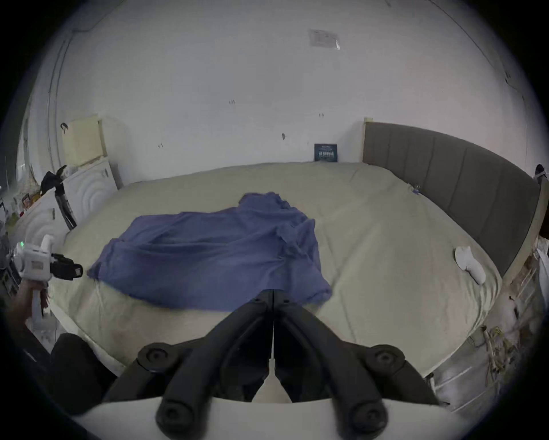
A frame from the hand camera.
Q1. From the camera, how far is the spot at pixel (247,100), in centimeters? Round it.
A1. Maybe 89 centimeters.

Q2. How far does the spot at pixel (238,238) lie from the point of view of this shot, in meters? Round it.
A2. Its depth is about 0.37 meters.

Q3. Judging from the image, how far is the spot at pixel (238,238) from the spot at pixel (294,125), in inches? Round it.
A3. They're about 38 inches apart.

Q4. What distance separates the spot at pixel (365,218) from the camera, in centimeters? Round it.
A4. Around 42 centimeters.

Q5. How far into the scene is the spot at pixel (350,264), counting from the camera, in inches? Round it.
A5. Roughly 12 inches.

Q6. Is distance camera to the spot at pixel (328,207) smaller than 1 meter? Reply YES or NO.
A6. YES.

